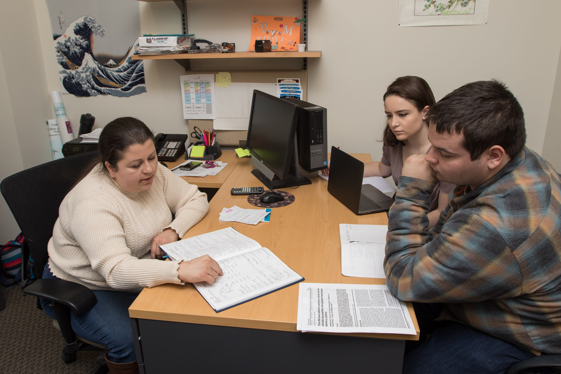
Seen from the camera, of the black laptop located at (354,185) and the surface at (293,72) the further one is the surface at (293,72).
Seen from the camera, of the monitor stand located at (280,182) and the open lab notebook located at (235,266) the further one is the monitor stand.
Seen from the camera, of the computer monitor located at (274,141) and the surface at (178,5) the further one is the surface at (178,5).
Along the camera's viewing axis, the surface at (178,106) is 8 ft out.
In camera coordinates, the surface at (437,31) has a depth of 7 ft.
